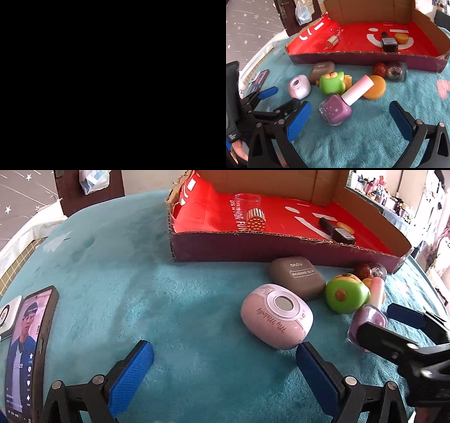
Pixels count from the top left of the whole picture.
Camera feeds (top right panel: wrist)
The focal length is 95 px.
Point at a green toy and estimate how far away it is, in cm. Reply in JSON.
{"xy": [331, 85], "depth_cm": 12.3}
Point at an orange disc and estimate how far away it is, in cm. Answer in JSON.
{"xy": [376, 89], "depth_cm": 11.9}
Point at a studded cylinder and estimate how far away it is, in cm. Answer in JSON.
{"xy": [332, 42], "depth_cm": 23.2}
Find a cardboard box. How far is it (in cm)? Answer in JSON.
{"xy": [380, 61], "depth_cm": 14.8}
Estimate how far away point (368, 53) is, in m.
0.136
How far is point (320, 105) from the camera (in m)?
0.120
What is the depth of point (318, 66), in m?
0.179
